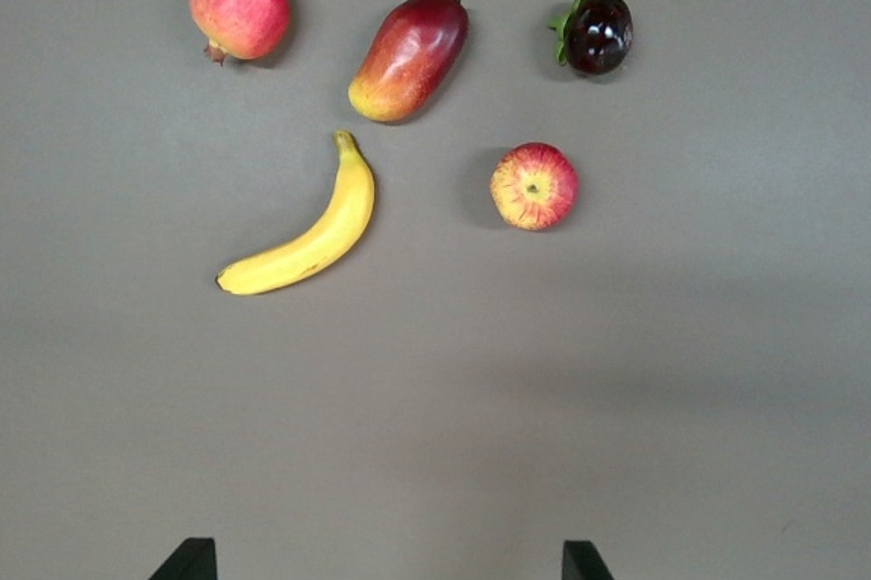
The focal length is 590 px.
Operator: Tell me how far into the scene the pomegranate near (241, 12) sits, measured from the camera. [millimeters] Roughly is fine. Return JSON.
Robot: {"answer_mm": 476}
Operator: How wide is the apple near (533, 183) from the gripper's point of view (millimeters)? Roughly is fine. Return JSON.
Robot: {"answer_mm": 71}
